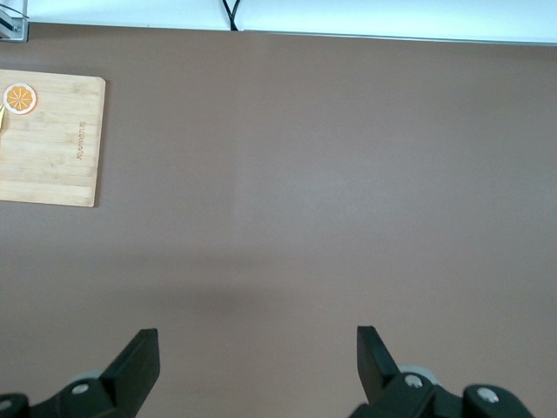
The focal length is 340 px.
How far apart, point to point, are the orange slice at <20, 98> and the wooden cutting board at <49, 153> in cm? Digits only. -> 11.5
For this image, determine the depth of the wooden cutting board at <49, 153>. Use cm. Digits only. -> 61.2
